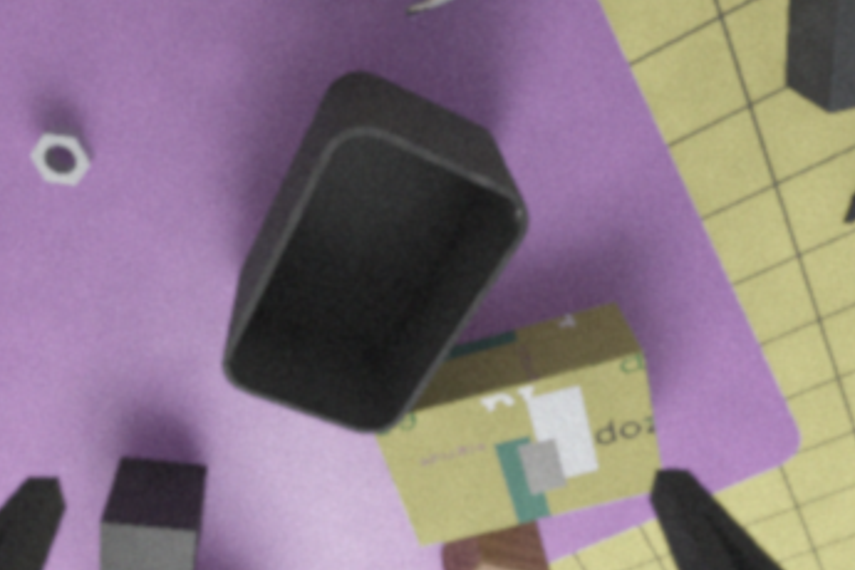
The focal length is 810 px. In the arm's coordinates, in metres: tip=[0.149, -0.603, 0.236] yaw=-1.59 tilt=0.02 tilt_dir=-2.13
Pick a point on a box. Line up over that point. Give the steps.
Box: at (526, 427)
Spot straight below the gripper: (344, 115)
Gap right in the picture ~ 0.063 m
Gap up in the picture ~ -0.108 m
Picture right, in the arm's axes = (cos(yaw), sin(yaw)) = (cos(-1.59), sin(-1.59)) = (-0.019, -1.000)
Picture up, in the arm's axes = (-sin(yaw), cos(yaw)) = (1.000, -0.019)
Move = gap right * picture right + gap up * picture up = 0.063 * (-0.019, -1.000) + (-0.108) * (1.000, -0.019) = (-0.109, -0.061) m
Goal = tip + move = (0.149, -0.603) + (-0.109, -0.061) = (0.040, -0.664) m
Distance to move = sqrt((-0.109)**2 + (-0.061)**2) = 0.125 m
Already lined up (within 0.02 m)? 0.125 >= 0.02, so no
